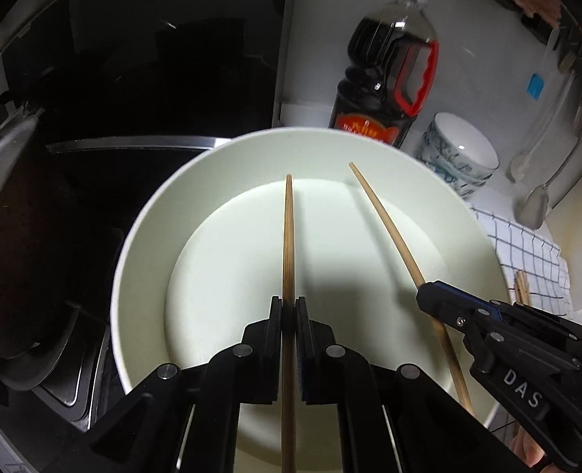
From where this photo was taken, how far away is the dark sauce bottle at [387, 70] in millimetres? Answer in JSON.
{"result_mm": 191}

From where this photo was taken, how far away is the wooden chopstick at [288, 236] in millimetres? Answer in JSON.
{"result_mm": 179}

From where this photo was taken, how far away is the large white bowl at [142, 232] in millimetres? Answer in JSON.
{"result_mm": 136}

